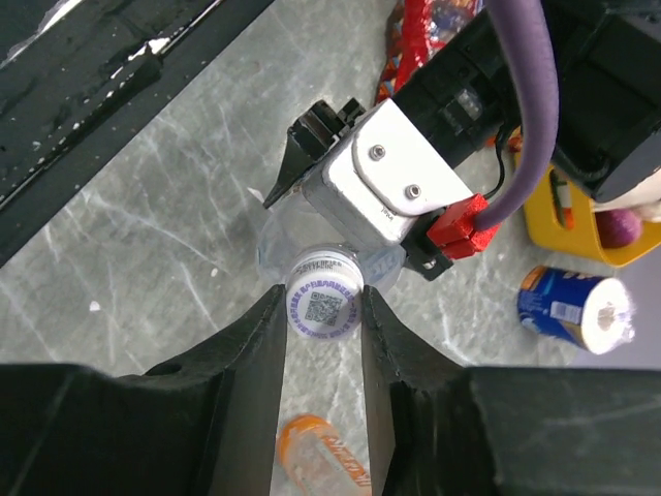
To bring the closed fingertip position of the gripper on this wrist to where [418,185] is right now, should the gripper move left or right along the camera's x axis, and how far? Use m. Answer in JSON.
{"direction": "right", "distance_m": 0.036}

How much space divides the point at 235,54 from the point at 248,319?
35.2cm

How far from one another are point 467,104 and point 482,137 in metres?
0.022

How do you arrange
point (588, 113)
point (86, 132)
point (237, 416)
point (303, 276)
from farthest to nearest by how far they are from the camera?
point (86, 132)
point (588, 113)
point (303, 276)
point (237, 416)

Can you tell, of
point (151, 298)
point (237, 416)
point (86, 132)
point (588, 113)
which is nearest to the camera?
point (237, 416)

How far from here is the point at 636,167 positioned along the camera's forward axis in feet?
0.559

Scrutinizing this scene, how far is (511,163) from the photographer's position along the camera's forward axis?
56.3 centimetres

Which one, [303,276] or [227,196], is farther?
[227,196]

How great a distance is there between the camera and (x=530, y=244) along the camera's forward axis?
1.986 ft

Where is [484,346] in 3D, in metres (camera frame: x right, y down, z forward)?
(0.214, 0.147, 0.589)

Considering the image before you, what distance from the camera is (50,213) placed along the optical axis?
336 millimetres

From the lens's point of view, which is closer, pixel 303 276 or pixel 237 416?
pixel 237 416

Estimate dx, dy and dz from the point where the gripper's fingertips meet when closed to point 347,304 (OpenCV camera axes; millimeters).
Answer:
(9, 3, -3)

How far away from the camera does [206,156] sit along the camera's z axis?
0.384 meters

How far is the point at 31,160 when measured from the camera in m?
0.323

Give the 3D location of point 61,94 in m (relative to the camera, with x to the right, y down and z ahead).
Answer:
(-0.225, -0.123, 0.327)

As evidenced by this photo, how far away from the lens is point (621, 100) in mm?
162

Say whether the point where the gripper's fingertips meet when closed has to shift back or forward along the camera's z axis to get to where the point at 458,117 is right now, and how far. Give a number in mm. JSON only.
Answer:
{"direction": "forward", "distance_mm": 62}

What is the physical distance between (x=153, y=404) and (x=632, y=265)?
35.29 inches

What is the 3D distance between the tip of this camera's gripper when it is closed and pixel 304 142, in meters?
0.086

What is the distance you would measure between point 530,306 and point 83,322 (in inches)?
21.89

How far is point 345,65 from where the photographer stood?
43.8 cm

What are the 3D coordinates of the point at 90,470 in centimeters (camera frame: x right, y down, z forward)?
(-2.2, 2.0, 3.6)

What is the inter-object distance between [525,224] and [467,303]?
0.150 meters

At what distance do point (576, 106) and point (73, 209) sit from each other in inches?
14.50

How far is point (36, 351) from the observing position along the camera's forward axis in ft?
1.118
